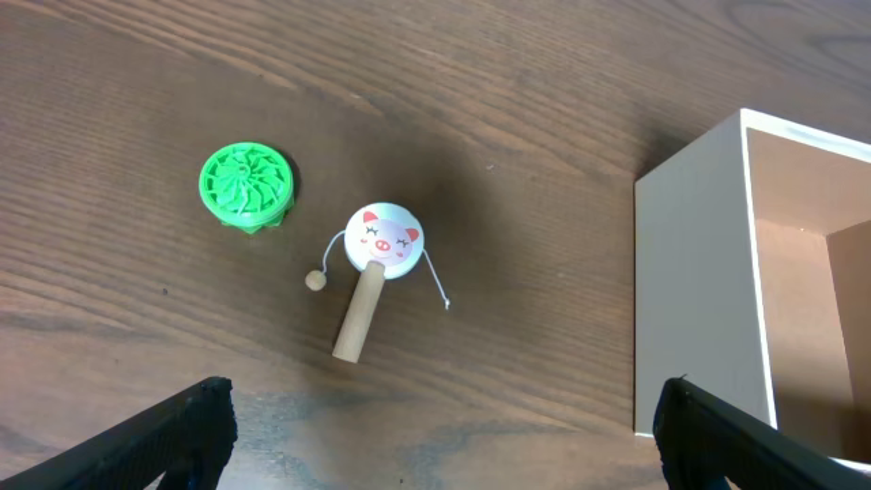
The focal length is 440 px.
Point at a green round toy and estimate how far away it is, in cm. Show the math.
Position in the image: (247, 176)
Edges: (215, 152), (281, 218)
Size in the image = √((281 − 215)² + (218 − 152)²) = 93 px
Real size ≈ 5.4 cm
Depth = focal length × real size / size in the image = 440 × 5.4 / 93 = 25.5 cm
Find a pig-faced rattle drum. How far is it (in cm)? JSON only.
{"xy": [383, 233], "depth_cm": 27.8}
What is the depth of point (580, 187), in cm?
33.5
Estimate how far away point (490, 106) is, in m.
0.341
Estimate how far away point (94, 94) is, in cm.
27.7
